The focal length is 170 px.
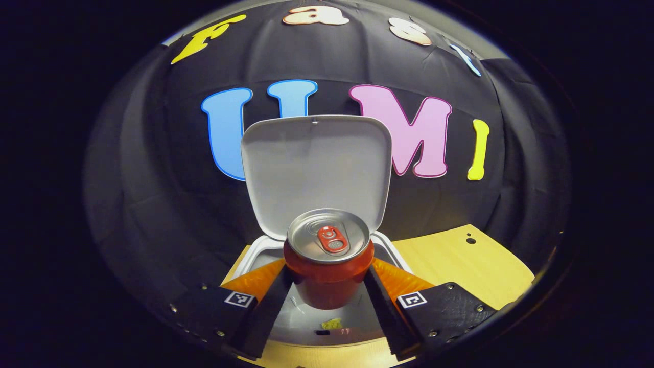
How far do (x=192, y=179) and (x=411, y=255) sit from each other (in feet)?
2.751

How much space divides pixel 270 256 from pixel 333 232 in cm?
19.5

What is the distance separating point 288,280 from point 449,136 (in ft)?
2.035

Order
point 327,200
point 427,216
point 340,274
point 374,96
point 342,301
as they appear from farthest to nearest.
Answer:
point 427,216
point 374,96
point 327,200
point 342,301
point 340,274

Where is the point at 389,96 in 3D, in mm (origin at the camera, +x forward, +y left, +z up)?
(372, -175, 299)

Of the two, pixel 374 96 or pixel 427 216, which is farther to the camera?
pixel 427 216

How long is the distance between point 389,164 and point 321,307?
21.4 cm

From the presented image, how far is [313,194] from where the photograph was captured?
8.75 inches

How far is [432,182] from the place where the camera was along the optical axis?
48.7 centimetres

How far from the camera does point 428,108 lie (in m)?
0.384

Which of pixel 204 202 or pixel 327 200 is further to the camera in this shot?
pixel 204 202

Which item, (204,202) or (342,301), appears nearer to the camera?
(342,301)

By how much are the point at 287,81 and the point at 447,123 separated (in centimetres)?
52.5

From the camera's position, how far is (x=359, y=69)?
33.9 centimetres

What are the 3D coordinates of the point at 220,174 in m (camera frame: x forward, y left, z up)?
(0.415, 0.323, 0.049)

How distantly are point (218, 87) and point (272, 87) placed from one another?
0.177 m

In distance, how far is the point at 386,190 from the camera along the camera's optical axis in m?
0.228

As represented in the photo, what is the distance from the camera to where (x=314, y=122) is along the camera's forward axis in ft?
0.574

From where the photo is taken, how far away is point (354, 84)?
0.358 metres

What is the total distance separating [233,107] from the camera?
0.336 meters

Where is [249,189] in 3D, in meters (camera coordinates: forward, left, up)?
(0.199, 0.104, -0.001)

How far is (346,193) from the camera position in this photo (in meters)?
0.226

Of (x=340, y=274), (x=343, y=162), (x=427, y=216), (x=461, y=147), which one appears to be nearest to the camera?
(x=340, y=274)
